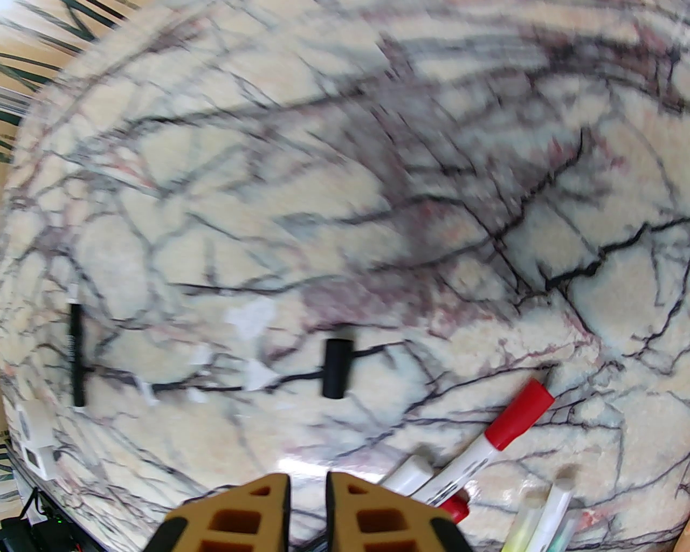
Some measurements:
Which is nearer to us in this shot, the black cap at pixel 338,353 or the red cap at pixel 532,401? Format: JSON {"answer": "red cap"}
